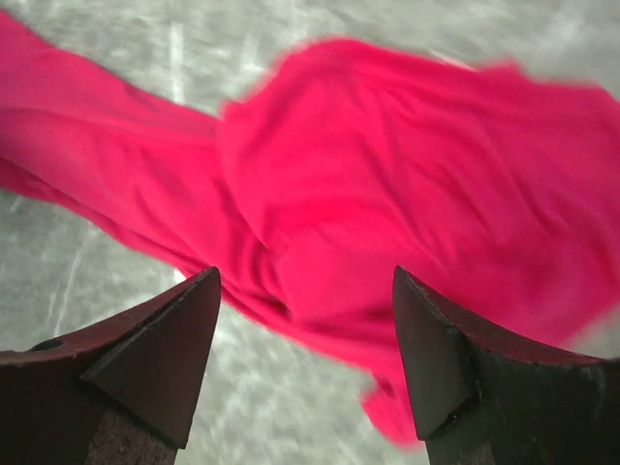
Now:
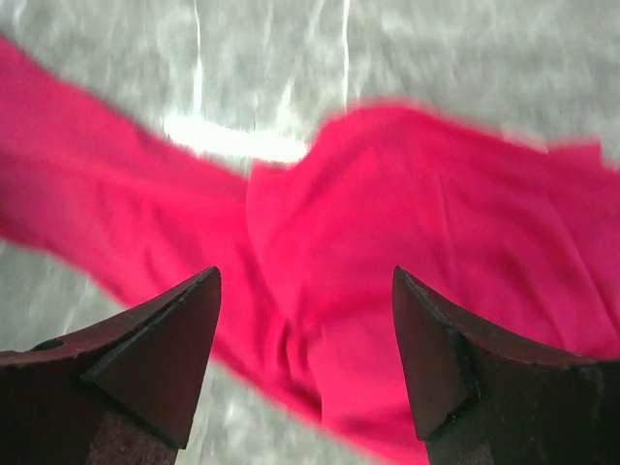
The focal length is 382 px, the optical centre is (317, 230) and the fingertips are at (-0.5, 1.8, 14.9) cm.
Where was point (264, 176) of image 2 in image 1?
[232, 112]
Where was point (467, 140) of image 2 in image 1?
[404, 69]
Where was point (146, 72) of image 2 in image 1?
[132, 36]
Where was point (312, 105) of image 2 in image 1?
[269, 48]
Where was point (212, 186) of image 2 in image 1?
[189, 126]
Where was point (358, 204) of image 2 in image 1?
[314, 131]
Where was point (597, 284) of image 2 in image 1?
[521, 186]
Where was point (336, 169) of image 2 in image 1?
[293, 100]
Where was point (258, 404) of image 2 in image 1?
[240, 326]
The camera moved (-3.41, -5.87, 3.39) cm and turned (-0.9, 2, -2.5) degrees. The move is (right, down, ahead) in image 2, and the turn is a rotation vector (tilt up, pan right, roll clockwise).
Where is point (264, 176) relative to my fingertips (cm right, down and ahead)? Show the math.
Match in image 1: (232, 112)
Lens distortion: small
Without the rotation = (232, 112) rotated by (0.9, -2, 2.5) degrees = (223, 100)
Parallax in y = 100 - 176 = -76 px
Pixels from centre = 100 - 230 = -130 px
Depth = (focal length * move down - pixels from centre * move ahead) / parallax = (382 * (-5.87) - (-130) * 3.39) / (-76) = (-2242.34 - (-440.7)) / (-76) = -1801.64 / (-76) = 23.7 cm
Right of the camera = (x - centre x) * depth / focal length = (264 - 317) * 23.7 / 382 = -3.3 cm
Down from the camera = (y - centre y) * depth / focal length = (176 - 230) * 23.7 / 382 = -3.4 cm
Offset = (right, down, depth) - fingertips = (-3.3, -3.4, 23.7) - (-0.5, 1.8, 14.9) = (-2.8, -5.2, 8.8) cm
Between the fingers? no
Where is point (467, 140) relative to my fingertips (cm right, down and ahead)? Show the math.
Match in image 1: (404, 69)
Lens distortion: small
Without the rotation = (404, 69) rotated by (0.9, -2, 2.5) degrees = (398, 67)
Parallax in y = 67 - 140 = -73 px
Pixels from centre = 67 - 230 = -163 px
Depth = (focal length * move down - pixels from centre * move ahead) / parallax = (382 * (-5.87) - (-163) * 3.39) / (-73) = (-2242.34 - (-552.57)) / (-73) = -1689.77 / (-73) = 23.1 cm
Right of the camera = (x - centre x) * depth / focal length = (467 - 317) * 23.1 / 382 = 9.1 cm
Down from the camera = (y - centre y) * depth / focal length = (140 - 230) * 23.1 / 382 = -5.4 cm
Offset = (right, down, depth) - fingertips = (9.1, -5.4, 23.1) - (-0.5, 1.8, 14.9) = (9.6, -7.2, 8.2) cm
Between the fingers? no
